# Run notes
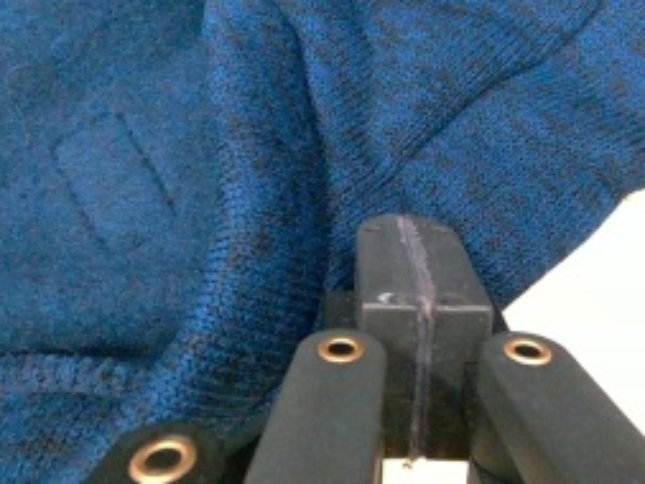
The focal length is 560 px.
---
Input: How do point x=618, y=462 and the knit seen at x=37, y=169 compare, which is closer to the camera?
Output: point x=618, y=462
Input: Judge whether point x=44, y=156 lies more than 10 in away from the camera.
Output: no
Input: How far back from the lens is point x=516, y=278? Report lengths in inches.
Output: 3.8 in
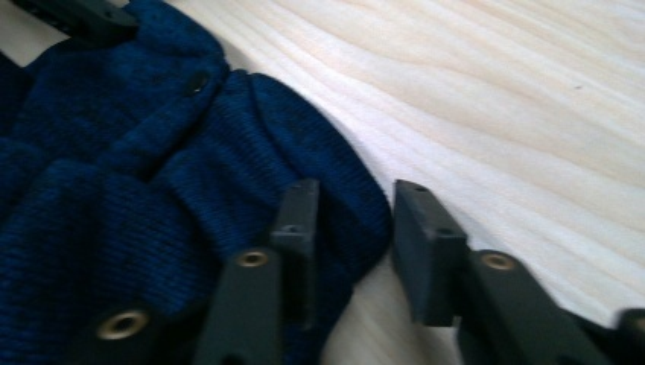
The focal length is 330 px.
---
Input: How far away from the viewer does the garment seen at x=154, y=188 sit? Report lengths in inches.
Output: 3.9 in
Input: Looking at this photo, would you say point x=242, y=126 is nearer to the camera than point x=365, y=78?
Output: yes
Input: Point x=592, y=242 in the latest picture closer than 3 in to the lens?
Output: no
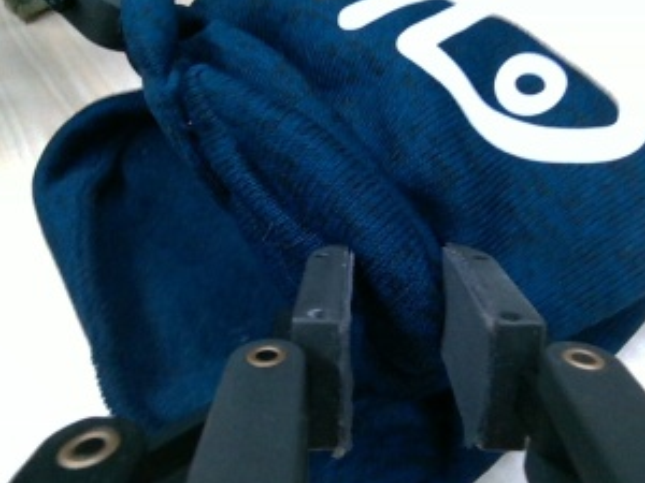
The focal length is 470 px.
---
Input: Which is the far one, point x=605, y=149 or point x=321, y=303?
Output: point x=605, y=149
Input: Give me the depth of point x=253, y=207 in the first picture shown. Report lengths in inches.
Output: 4.1 in
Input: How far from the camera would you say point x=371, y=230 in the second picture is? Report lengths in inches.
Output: 3.6 in
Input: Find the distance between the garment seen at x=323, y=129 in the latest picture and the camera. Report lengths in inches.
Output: 4.5 in
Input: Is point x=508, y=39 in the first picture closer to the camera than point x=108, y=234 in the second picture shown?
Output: no
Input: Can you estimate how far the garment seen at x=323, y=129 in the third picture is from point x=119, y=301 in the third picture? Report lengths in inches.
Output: 4.0 in
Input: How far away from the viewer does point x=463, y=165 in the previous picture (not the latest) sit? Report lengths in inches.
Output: 4.7 in
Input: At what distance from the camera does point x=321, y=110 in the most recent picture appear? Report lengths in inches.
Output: 4.9 in
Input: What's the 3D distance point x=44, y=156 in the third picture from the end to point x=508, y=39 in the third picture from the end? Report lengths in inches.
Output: 4.5 in
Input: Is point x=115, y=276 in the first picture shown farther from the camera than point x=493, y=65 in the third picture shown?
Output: no
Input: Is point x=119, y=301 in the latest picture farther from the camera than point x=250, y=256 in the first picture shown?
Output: yes
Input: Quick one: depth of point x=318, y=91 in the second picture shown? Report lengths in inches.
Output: 5.5 in
